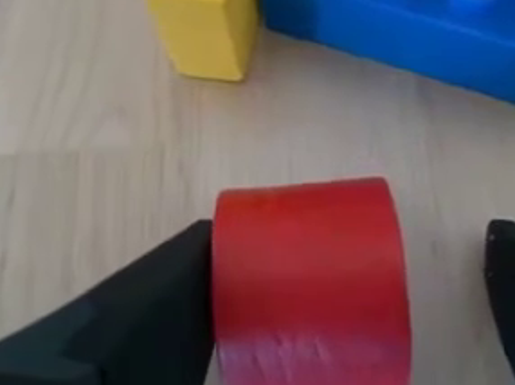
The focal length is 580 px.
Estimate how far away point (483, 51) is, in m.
0.11
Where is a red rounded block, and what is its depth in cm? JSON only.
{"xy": [310, 292], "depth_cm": 8.7}
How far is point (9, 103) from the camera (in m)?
0.13
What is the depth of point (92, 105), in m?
0.13
